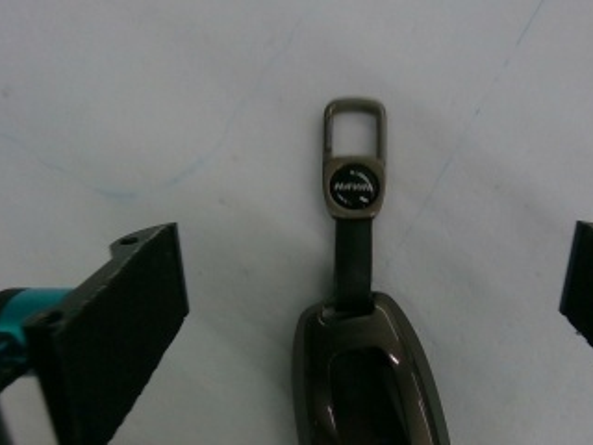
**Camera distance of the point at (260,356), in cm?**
Its depth is about 12.9 centimetres.

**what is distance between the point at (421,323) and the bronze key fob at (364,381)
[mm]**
I'd say 30 millimetres.

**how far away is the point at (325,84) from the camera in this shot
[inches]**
5.6 inches from the camera.

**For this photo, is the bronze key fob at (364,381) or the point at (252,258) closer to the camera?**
The bronze key fob at (364,381) is closer to the camera.

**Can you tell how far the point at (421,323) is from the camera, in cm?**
Somewhere near 12.7 centimetres.

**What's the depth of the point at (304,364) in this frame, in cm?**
Close to 11.3 centimetres.

